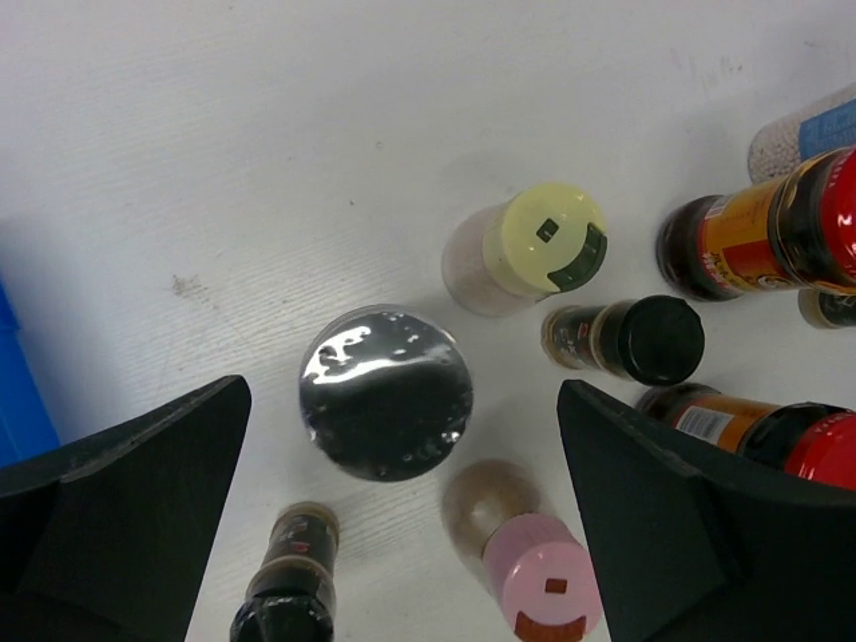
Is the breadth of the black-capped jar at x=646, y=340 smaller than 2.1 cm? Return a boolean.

False

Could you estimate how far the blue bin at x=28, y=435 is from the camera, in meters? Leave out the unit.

0.262

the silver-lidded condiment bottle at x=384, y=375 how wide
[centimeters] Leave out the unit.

5.5

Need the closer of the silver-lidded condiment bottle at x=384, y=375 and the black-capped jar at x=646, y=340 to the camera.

silver-lidded condiment bottle

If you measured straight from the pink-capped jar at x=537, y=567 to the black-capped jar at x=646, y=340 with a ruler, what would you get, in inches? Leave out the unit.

4.2

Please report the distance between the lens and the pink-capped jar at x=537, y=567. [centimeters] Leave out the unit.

21.7

